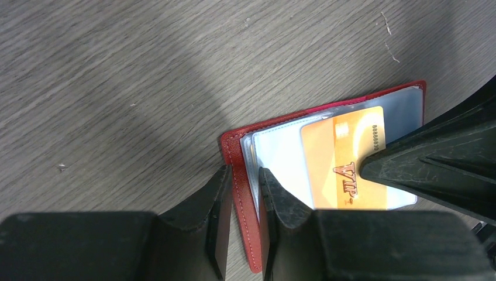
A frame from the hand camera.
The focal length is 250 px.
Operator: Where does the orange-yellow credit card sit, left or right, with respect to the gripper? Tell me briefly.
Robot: Compared with the jaws, the orange-yellow credit card is off to the right.
